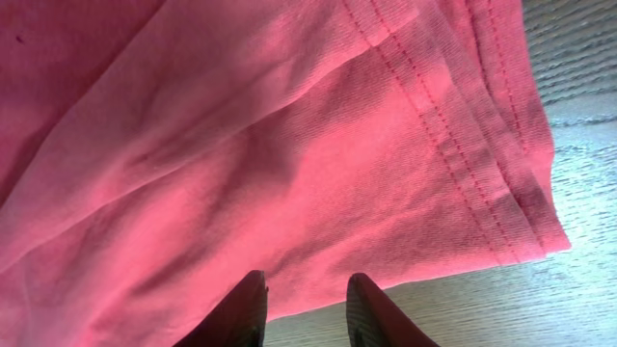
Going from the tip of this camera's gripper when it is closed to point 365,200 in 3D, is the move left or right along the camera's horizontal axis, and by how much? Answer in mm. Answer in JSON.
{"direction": "right", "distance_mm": 27}

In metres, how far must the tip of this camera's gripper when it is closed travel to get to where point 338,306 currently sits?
0.09

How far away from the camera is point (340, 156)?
0.13 meters

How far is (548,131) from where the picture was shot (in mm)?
113

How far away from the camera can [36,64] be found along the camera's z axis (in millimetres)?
134

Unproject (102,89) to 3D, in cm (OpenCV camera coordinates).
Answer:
(-8.2, -3.3, 12.5)

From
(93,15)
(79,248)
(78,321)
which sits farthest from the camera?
(78,321)

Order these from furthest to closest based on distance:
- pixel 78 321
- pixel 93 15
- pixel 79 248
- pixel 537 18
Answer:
1. pixel 78 321
2. pixel 79 248
3. pixel 93 15
4. pixel 537 18

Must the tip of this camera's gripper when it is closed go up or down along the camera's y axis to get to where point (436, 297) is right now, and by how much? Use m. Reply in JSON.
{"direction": "down", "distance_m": 0.028}

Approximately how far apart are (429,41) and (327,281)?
118mm

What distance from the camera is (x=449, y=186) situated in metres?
0.13

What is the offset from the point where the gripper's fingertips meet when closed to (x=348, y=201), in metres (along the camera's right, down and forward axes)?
(0.019, -0.022, 0.045)

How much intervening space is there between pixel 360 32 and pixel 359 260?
0.335 feet

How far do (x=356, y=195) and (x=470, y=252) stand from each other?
5.5cm

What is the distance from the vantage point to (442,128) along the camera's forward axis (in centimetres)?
11.8

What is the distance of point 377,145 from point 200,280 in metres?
0.12

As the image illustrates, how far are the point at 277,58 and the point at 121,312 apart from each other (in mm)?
182

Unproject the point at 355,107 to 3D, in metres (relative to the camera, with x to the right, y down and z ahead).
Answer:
(0.019, -0.024, 0.117)

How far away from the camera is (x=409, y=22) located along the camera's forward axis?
0.10 metres

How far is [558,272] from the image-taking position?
13.9 centimetres

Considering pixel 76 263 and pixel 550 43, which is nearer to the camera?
pixel 550 43

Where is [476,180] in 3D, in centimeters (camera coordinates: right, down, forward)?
(6.8, 0.3, 12.3)

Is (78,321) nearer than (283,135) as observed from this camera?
No

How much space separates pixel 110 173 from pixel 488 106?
15.6cm

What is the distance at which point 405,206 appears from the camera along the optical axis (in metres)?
0.14

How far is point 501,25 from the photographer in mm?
101
